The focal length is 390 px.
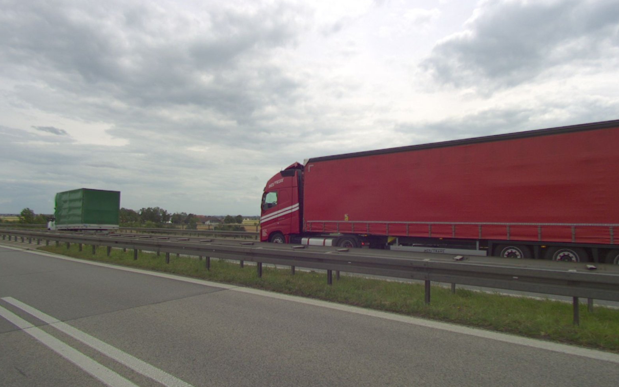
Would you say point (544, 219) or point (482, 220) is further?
point (482, 220)

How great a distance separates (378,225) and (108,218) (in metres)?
16.0

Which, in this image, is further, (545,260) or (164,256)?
(164,256)

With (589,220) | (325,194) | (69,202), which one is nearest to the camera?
(589,220)

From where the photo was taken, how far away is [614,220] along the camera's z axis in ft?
32.6

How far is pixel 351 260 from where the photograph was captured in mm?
6893

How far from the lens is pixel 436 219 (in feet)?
42.2

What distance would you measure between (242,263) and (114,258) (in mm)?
4458

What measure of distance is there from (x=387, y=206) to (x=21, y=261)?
12.2m

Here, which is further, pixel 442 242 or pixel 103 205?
pixel 103 205

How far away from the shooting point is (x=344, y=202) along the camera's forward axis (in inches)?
660

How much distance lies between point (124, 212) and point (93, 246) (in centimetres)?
843

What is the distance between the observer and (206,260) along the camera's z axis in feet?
36.8

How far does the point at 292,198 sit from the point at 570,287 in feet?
41.6

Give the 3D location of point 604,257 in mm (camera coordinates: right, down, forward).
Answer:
(4497, 952, 6068)

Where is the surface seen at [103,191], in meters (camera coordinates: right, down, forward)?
(-11.64, -0.12, 22.00)

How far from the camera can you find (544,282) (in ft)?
16.4

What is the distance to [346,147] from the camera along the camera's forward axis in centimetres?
1517

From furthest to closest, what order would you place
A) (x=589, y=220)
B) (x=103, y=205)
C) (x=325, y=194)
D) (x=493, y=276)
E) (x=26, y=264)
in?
(x=103, y=205), (x=325, y=194), (x=26, y=264), (x=589, y=220), (x=493, y=276)

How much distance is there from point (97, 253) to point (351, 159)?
34.9 ft

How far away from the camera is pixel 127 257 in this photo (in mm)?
12992

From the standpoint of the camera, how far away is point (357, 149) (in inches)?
588

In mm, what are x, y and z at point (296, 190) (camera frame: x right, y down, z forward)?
(-559, -109, 16846)
